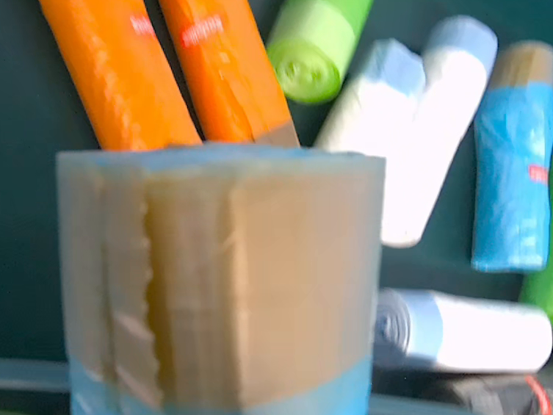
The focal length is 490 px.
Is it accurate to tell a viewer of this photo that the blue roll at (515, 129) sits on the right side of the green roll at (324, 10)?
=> yes
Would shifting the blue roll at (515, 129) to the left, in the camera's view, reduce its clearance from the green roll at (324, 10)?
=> yes
